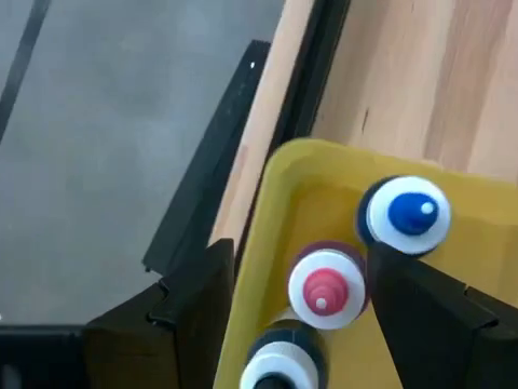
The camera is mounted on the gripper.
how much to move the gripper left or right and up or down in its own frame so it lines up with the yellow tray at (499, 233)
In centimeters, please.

right 11.9cm, down 3.3cm

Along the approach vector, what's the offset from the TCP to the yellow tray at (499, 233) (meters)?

~0.085m

